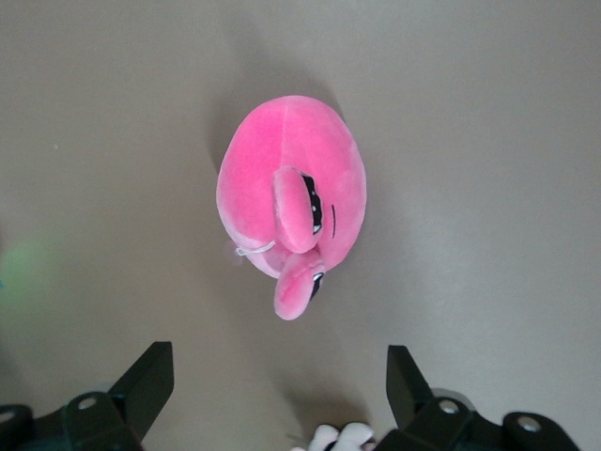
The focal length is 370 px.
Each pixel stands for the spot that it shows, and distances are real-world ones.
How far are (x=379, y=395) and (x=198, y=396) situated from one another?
289 millimetres

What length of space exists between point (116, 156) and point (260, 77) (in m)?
0.201

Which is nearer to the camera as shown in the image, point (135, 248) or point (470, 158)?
point (470, 158)

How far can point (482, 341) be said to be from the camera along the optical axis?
485mm

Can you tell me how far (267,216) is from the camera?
29.8cm

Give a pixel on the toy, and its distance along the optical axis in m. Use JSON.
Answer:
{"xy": [292, 197], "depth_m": 0.250}

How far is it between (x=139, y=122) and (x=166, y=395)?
1.173ft

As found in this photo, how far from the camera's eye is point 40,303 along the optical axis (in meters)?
0.547

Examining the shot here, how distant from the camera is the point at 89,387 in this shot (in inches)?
24.06

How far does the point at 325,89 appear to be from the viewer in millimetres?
380

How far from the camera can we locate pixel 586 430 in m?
0.532

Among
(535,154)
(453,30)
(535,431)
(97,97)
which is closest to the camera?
(535,431)

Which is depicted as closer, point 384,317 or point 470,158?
point 470,158

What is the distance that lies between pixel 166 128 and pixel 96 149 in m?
0.098

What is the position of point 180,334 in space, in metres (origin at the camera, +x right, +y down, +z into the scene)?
(-0.182, 0.155, 0.539)

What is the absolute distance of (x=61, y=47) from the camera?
0.393 metres

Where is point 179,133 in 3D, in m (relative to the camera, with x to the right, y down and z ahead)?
(-0.142, -0.110, 0.417)

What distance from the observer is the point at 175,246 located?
479 mm
